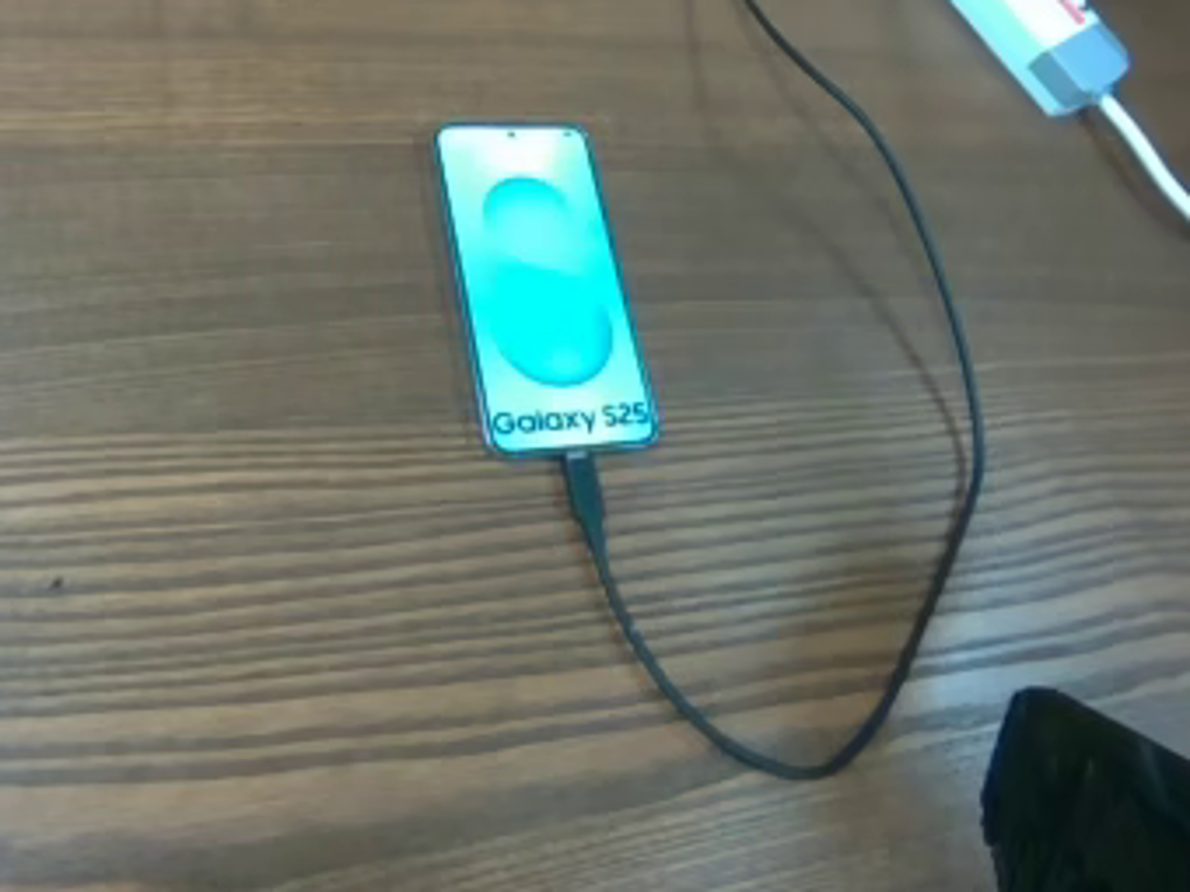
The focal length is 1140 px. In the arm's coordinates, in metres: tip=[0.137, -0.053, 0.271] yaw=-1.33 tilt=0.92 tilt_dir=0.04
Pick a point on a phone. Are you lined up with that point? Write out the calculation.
Phone: pixel (561, 383)
Spot straight below the gripper: (193, 835)
Error right in the image ≈ 0.123 m
Error up in the image ≈ 0.163 m
Image right, in the arm's axes = (cos(yaw), sin(yaw)) = (cos(-1.33), sin(-1.33)) = (0.238, -0.971)
Image up, in the arm's axes = (-sin(yaw), cos(yaw)) = (0.971, 0.238)
Move = error right * image right + error up * image up = 0.123 * (0.238, -0.971) + 0.163 * (0.971, 0.238) = (0.188, -0.081) m
Goal = tip + move = (0.137, -0.053) + (0.188, -0.081) = (0.325, -0.134) m
Length of the move = sqrt(0.188^2 + (-0.081)^2) = 0.205 m
Lined up (within 0.02 m)? 0.205 >= 0.02, so no
